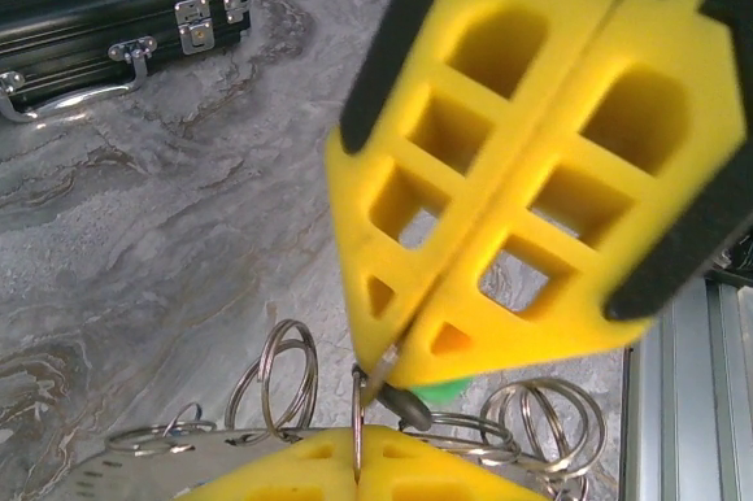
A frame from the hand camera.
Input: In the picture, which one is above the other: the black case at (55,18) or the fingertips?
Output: the black case at (55,18)
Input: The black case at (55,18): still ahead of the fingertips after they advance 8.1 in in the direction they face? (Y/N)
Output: Y
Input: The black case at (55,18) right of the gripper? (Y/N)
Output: N
